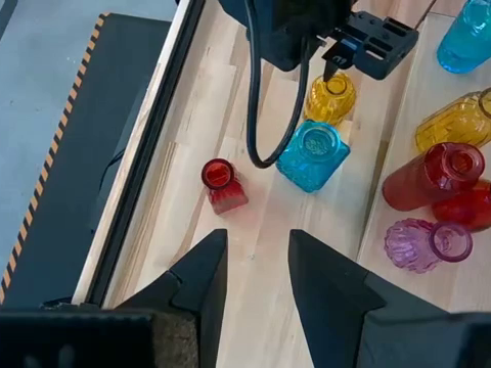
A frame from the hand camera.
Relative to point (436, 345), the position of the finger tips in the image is higher.
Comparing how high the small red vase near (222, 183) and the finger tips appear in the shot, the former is higher.
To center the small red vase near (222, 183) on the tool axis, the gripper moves 2 cm to the left and 7 cm down.
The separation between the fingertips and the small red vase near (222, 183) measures 26 cm.
